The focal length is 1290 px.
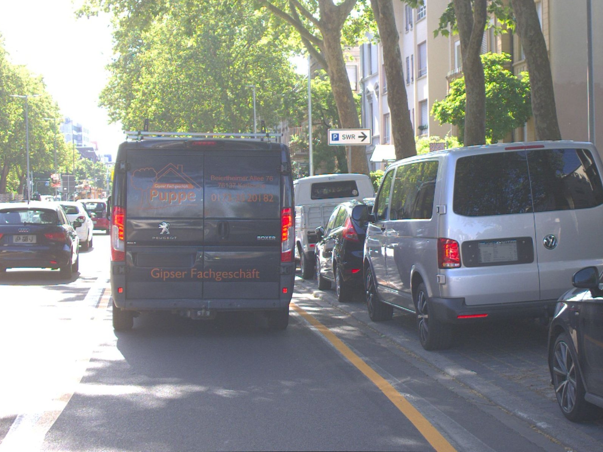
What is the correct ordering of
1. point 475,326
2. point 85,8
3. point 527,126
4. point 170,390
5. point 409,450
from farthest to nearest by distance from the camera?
point 527,126
point 85,8
point 475,326
point 170,390
point 409,450

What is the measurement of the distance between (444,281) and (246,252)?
2.61m

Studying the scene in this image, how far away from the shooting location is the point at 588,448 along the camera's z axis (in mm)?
7890

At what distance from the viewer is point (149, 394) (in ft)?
33.2

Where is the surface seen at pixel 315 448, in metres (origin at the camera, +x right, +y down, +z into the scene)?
(0.08, 1.36, 7.97)

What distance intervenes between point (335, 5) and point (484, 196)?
2558 centimetres

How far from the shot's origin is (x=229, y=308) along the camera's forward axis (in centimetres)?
1366

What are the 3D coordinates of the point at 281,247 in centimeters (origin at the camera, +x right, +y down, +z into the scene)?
(-21, 23, 1374)

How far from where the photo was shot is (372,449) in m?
8.01

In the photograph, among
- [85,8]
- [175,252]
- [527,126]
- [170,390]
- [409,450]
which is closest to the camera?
[409,450]

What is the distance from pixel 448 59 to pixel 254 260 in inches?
1903

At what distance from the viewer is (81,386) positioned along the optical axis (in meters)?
10.6

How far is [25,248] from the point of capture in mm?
23243

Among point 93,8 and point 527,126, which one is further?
point 527,126

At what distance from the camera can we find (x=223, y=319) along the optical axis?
1368cm

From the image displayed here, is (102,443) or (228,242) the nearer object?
(102,443)

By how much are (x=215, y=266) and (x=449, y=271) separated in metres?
2.90

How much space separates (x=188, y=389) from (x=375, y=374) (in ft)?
6.01

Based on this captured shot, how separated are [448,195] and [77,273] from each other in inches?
517

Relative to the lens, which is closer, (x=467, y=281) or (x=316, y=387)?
(x=316, y=387)

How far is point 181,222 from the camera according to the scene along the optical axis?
13.6m

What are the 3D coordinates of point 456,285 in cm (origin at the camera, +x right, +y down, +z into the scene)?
(142, 54, 1180)

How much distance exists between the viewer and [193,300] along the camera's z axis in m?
13.7
